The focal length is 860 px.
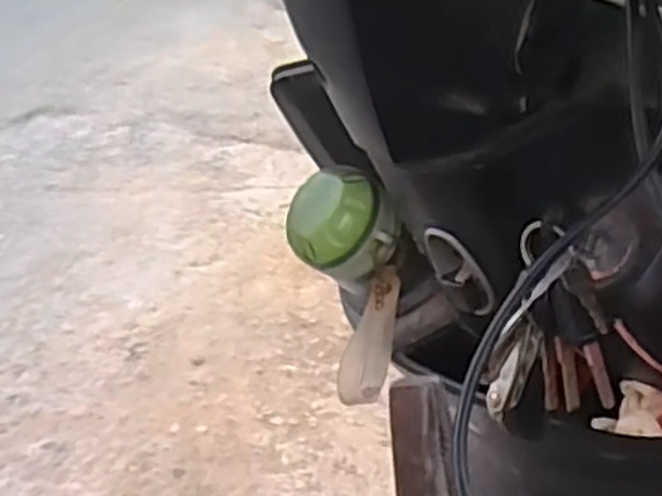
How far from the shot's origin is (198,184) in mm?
2836

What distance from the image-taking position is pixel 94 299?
206.1 cm

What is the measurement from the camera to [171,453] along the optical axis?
155.6cm

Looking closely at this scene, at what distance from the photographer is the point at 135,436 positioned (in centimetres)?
161.7

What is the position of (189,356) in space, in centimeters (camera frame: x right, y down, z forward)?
(-31.5, 24.0, 191.2)

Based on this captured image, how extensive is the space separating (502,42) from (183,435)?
1.37 meters

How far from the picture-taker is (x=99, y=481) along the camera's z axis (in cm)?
147.1

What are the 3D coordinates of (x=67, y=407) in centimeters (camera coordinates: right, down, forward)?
(-51.5, 31.2, 168.7)

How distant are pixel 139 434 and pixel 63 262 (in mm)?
755

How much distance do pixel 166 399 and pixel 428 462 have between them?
5.232 feet

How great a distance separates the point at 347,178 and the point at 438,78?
17.0 centimetres

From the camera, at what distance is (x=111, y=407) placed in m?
1.72

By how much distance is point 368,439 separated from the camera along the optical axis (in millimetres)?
1496

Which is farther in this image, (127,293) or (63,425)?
(127,293)

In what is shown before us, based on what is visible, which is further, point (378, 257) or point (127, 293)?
point (127, 293)

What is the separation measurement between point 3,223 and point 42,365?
79.3 centimetres

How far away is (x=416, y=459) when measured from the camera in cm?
22.6

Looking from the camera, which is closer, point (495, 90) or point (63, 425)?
point (495, 90)

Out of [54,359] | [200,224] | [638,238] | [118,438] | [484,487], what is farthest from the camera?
[200,224]

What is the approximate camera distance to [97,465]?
4.977ft

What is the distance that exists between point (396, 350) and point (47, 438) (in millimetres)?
1196

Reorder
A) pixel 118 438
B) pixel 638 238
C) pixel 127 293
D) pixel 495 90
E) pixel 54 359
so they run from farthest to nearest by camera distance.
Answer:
pixel 127 293 > pixel 54 359 > pixel 118 438 > pixel 638 238 > pixel 495 90

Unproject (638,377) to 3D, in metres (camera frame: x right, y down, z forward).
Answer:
(0.174, 0.073, 0.488)
